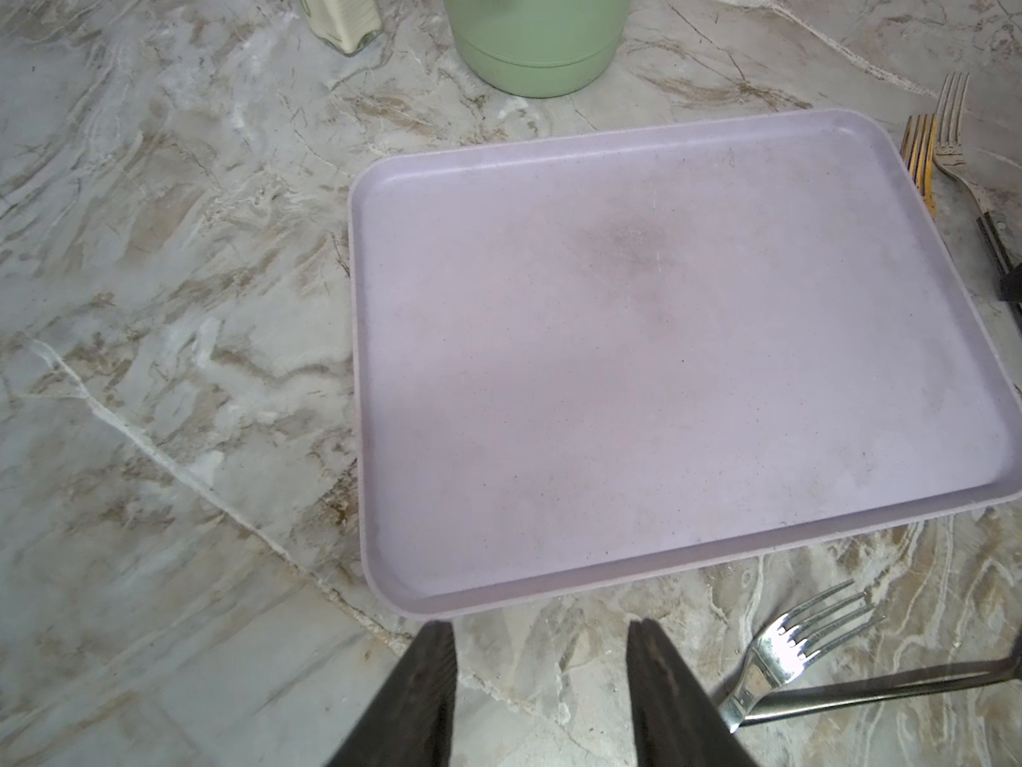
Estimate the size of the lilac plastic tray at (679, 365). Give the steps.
Real size ≈ 39.2 cm
Edge pixels: (359, 398), (960, 281)
Size in the image = √((960 - 359)² + (398 - 281)²) = 612 px
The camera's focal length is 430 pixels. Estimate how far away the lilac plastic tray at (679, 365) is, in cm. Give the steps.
Depth = focal length × real size / size in the image = 430 × 39.2 / 612 = 27.5 cm
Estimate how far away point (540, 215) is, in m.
0.286
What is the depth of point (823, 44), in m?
0.350
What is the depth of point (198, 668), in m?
0.206
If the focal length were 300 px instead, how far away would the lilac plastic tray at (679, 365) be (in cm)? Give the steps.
Depth = focal length × real size / size in the image = 300 × 39.2 / 612 = 19.2 cm
